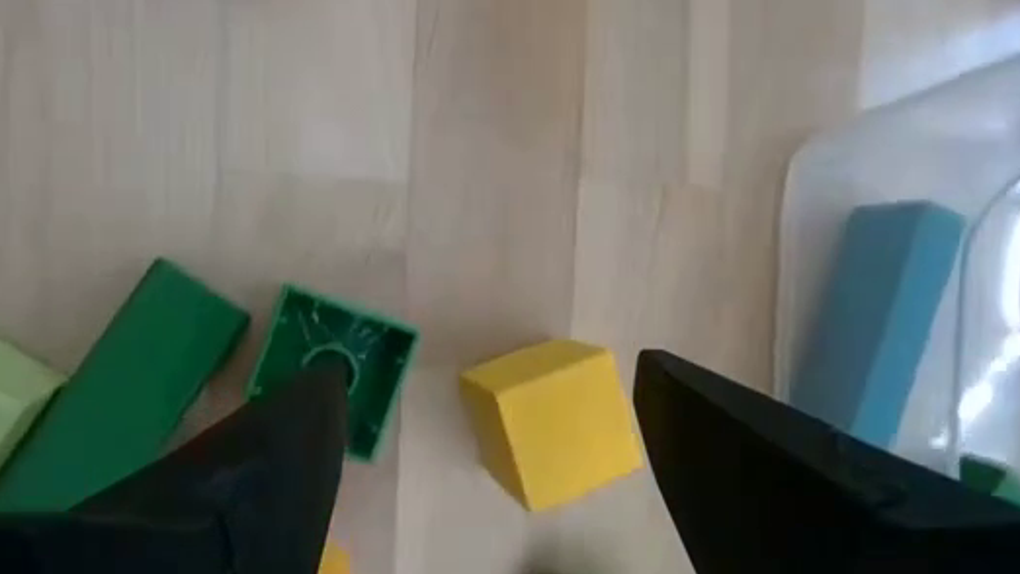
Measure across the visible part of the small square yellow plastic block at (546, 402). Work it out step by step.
Physical span ≈ 3.8 cm
Opposite edges: (528, 348), (577, 496)
Span in pixels = √((577 − 528)² + (496 − 348)²) = 156 px
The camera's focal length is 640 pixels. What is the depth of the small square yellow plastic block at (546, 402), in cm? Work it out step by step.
Distance from the camera = focal length × physical span / span in pixels = 640 × 3.8 / 156 = 15.6 cm
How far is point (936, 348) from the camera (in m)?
0.205
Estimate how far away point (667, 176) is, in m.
0.182
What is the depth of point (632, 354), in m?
0.180
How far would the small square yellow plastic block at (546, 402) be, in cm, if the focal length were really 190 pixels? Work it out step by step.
Distance from the camera = focal length × physical span / span in pixels = 190 × 3.8 / 156 = 4.6 cm
